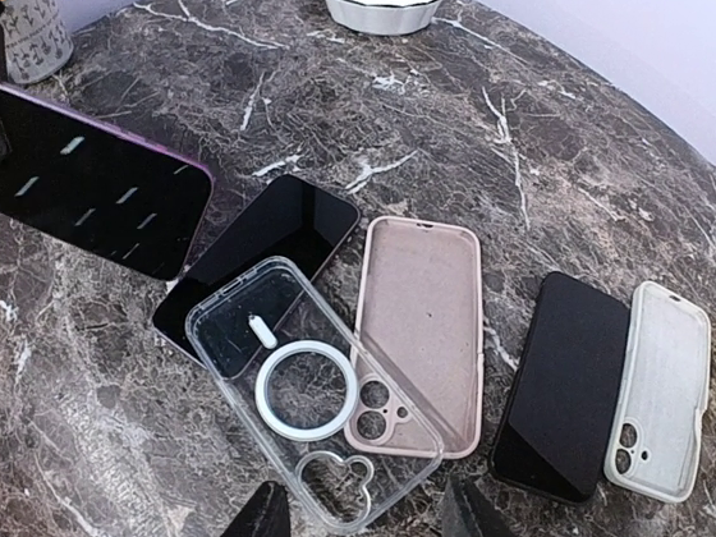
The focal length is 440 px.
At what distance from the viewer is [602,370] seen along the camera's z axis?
0.804 ft

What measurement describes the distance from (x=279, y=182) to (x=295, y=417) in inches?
6.42

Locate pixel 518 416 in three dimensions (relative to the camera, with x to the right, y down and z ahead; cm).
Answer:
(9.2, 8.4, 22.9)

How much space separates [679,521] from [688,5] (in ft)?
1.60

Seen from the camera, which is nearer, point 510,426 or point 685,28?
point 510,426

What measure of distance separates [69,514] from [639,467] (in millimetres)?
348

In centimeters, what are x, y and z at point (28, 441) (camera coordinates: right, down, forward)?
(-21.0, 10.8, 20.8)

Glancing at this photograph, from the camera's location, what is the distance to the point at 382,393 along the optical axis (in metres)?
0.24

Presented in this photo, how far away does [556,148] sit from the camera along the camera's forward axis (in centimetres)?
35.3

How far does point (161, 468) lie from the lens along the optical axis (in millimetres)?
212

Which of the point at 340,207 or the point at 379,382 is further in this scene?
the point at 340,207

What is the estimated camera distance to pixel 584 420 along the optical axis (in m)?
0.23

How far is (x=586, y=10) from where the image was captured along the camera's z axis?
16.62 inches

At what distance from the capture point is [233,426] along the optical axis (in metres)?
0.23

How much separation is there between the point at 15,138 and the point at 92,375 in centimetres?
14.8

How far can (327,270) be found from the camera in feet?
0.92

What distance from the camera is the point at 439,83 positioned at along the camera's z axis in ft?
1.27

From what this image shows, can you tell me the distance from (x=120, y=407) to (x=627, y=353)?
1.062 ft

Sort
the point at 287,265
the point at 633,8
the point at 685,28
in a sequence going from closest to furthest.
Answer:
the point at 287,265
the point at 685,28
the point at 633,8

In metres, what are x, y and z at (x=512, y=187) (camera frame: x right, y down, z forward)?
(0.120, -0.064, 0.325)

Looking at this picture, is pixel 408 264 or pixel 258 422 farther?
pixel 408 264

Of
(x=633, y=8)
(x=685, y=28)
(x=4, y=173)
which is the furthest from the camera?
(x=633, y=8)

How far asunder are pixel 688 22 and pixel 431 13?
0.962 ft
